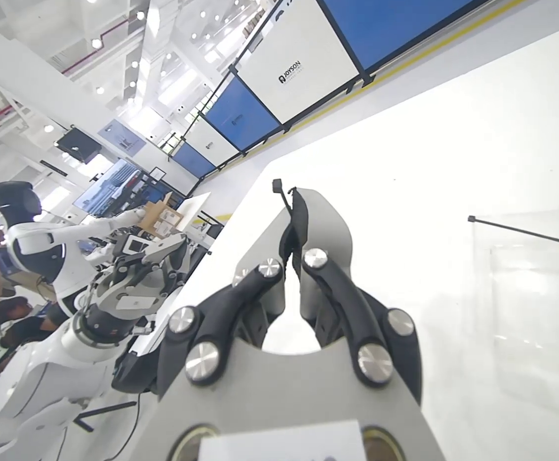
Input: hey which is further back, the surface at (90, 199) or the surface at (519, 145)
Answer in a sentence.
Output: In this photo, of the surface at (90, 199) and the surface at (519, 145), the more distant one is the surface at (90, 199).
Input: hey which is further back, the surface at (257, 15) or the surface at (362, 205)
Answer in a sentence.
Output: In this photo, of the surface at (257, 15) and the surface at (362, 205), the more distant one is the surface at (257, 15).
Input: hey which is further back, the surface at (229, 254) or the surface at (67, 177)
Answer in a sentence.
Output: In this photo, of the surface at (229, 254) and the surface at (67, 177), the more distant one is the surface at (67, 177).
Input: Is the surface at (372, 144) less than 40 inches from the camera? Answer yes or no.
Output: yes
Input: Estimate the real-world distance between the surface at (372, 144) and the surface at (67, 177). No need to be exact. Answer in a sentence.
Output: The vector from the surface at (372, 144) to the surface at (67, 177) has a length of 242 inches.
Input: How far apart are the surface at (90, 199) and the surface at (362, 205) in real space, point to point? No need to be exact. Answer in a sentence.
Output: The vector from the surface at (90, 199) to the surface at (362, 205) has a length of 183 inches.
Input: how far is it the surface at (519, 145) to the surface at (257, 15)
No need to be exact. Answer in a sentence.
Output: The actual distance between the surface at (519, 145) and the surface at (257, 15) is close to 267 inches.
